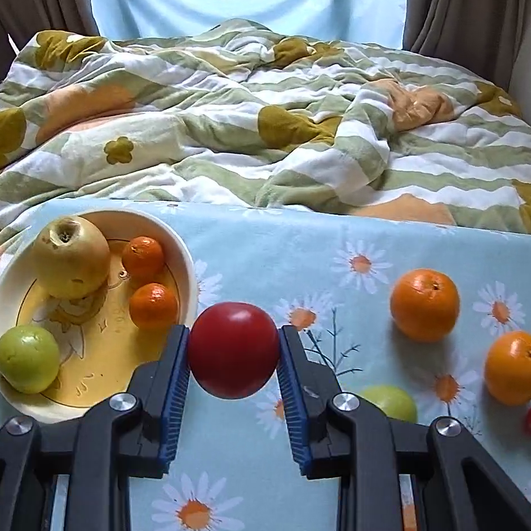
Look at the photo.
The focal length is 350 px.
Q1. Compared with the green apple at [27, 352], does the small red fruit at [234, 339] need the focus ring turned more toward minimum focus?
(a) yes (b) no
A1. (a) yes

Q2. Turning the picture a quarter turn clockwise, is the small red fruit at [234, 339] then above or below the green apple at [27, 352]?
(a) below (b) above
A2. (a) below

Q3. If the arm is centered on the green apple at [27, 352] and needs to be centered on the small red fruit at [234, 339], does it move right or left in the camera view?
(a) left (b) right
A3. (b) right

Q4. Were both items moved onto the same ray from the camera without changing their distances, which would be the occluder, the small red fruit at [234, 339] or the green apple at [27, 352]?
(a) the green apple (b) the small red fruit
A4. (b) the small red fruit

